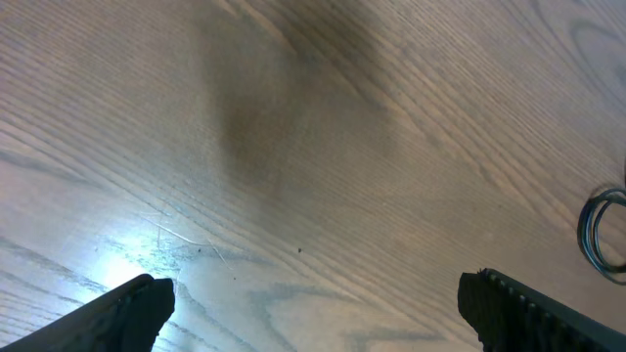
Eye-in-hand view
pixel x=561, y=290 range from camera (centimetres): 40.2
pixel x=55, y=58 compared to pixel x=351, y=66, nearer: pixel x=55, y=58
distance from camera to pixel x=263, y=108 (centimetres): 28.4
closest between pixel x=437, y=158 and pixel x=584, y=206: pixel x=437, y=158
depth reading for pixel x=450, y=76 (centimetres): 34.6
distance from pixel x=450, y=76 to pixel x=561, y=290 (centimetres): 31.1
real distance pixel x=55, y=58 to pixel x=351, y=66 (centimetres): 24.3
